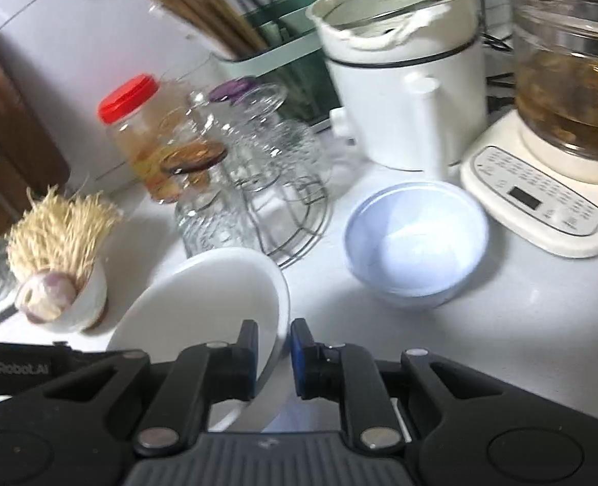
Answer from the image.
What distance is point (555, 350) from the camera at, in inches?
9.0 in
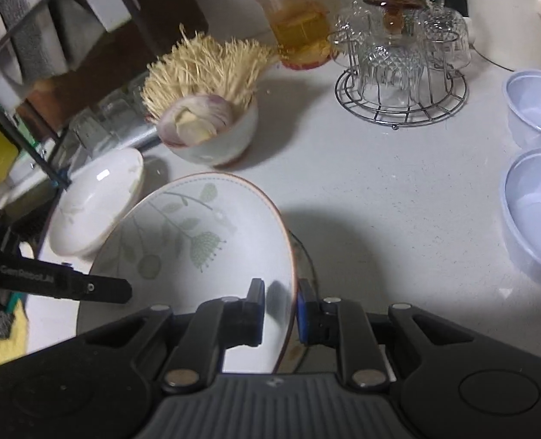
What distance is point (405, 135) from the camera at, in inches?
12.2 in
